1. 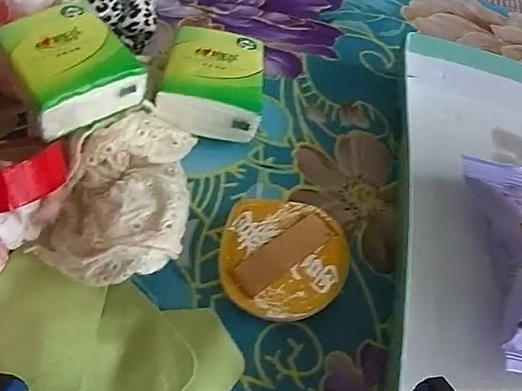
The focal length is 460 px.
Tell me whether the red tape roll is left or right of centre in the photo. left
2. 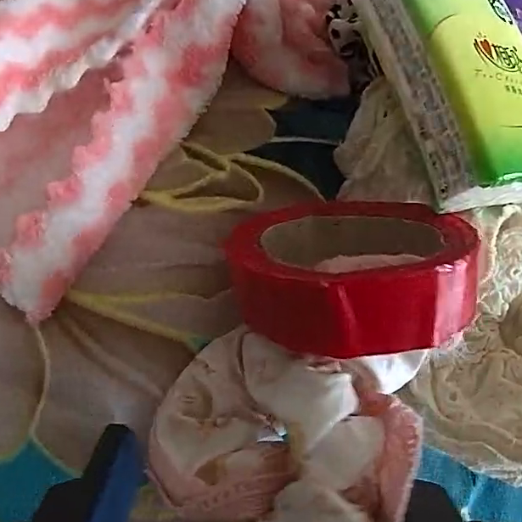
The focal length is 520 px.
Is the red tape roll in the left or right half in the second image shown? right
